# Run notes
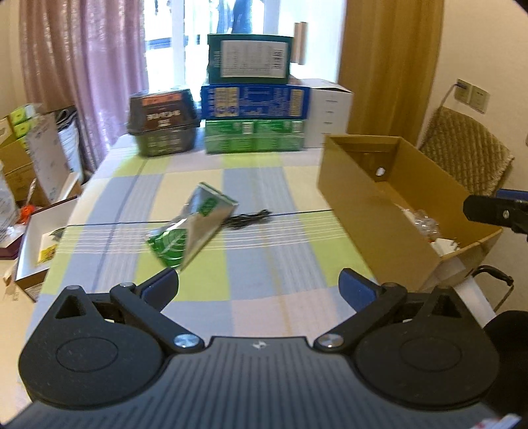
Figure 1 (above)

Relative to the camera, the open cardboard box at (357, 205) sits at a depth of 393 mm.
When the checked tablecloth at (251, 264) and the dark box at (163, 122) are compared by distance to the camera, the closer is the checked tablecloth.
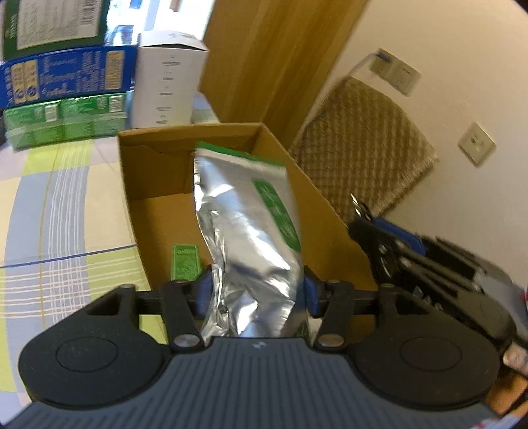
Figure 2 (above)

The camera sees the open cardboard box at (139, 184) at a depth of 326 mm.
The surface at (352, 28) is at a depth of 641 mm.
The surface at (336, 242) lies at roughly 290 mm from the camera.
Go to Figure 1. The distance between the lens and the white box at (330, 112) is 631 mm.
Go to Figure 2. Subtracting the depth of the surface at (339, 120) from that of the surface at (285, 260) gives -621 mm.
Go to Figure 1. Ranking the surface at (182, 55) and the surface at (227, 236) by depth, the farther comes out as the surface at (182, 55).
